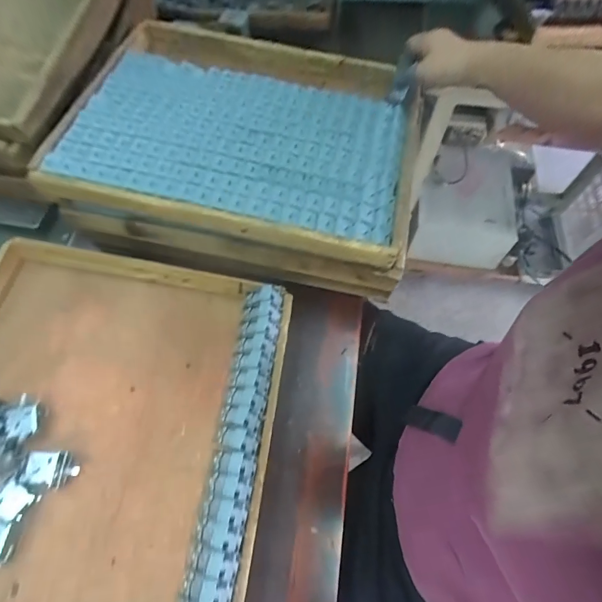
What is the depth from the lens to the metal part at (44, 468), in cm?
40.9
